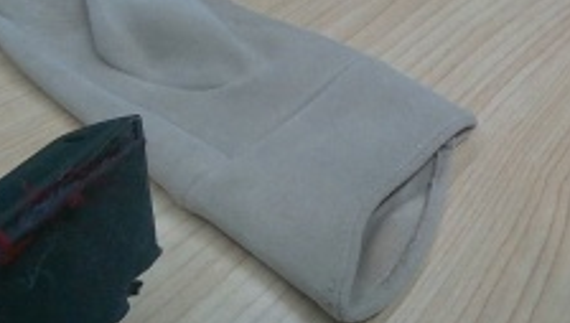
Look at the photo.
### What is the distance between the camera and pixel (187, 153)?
17.9 centimetres

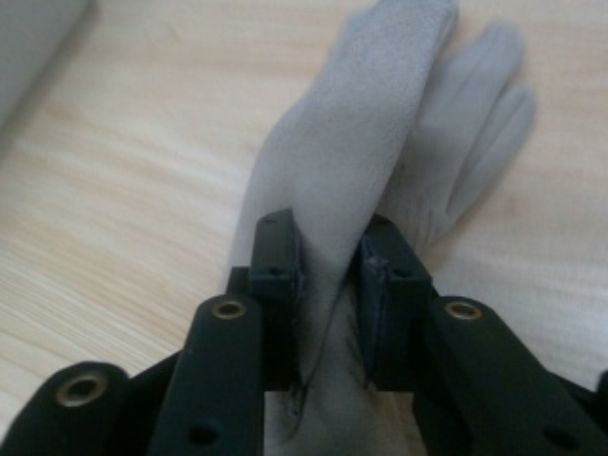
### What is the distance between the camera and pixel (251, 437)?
4.5 centimetres

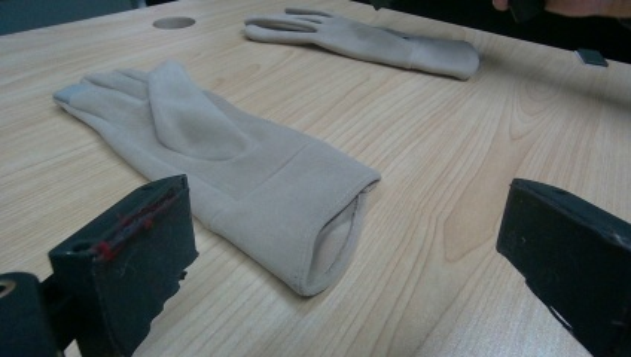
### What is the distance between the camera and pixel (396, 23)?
42.6 centimetres

